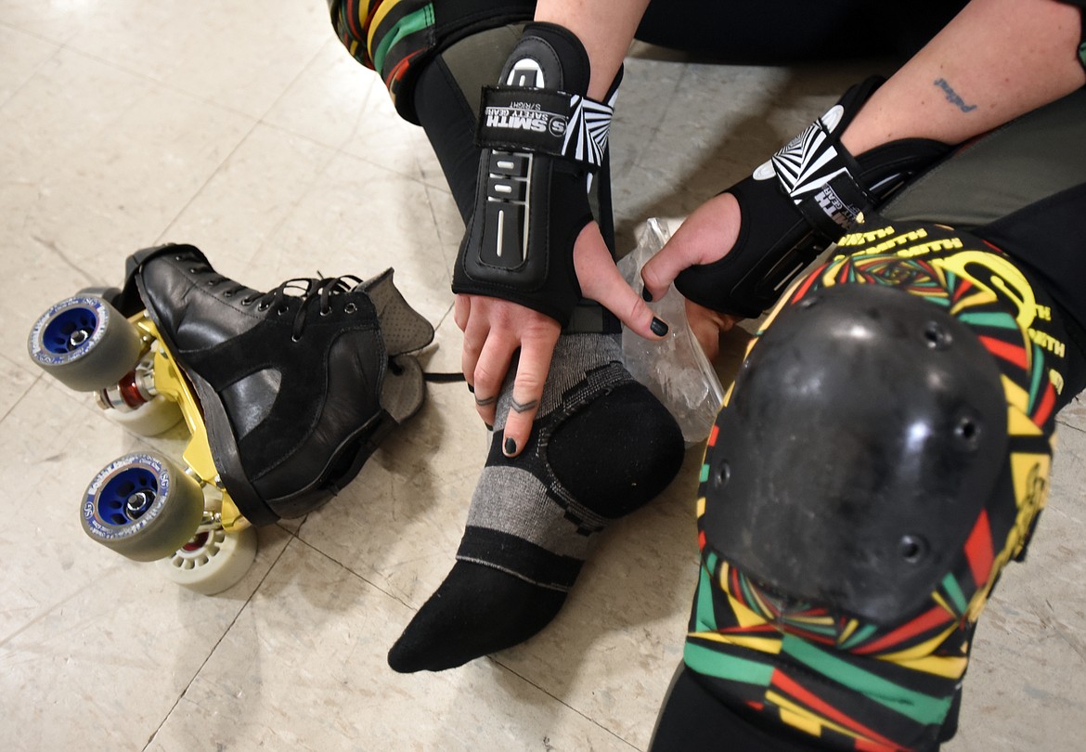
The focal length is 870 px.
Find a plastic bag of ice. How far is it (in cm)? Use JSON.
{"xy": [672, 351], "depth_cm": 51.4}
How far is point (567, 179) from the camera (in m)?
0.438
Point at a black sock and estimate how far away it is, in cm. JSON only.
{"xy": [545, 507], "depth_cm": 45.0}
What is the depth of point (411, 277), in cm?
58.7
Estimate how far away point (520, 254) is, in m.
0.422
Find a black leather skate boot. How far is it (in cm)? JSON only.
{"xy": [286, 371], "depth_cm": 49.1}
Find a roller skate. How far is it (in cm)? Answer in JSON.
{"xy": [230, 401], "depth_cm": 49.7}
